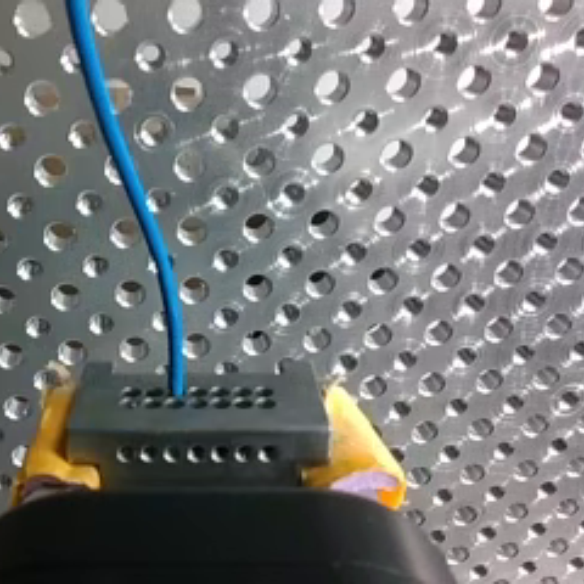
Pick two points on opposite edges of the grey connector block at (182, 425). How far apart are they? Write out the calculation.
Physical span ≈ 4.1 cm
Edges: (69, 425), (327, 425)
Span in pixels = 327 - 69 = 258 px
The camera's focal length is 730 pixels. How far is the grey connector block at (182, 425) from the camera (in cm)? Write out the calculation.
Depth = focal length * physical span / span in pixels = 730 * 4.1 / 258 = 11.6 cm
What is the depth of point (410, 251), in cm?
23.2
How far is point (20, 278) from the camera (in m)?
0.225
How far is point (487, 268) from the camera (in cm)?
23.4
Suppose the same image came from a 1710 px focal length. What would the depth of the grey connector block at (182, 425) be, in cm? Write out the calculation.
Depth = focal length * physical span / span in pixels = 1710 * 4.1 / 258 = 27.2 cm
